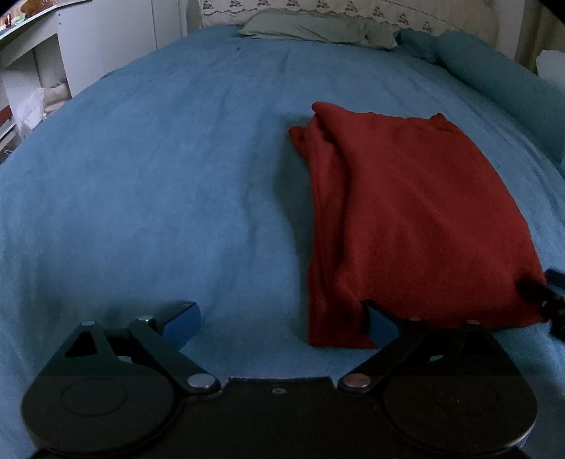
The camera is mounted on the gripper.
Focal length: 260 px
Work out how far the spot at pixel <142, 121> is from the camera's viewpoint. 29.5 centimetres.
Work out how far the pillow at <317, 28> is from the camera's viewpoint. 79.2 centimetres.
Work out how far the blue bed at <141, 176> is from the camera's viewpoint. 22.1 centimetres.
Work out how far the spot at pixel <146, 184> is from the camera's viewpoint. 21.3 centimetres.
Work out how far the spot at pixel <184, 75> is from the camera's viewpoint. 42.9 centimetres.
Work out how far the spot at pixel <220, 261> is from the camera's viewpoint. 16.7 centimetres.
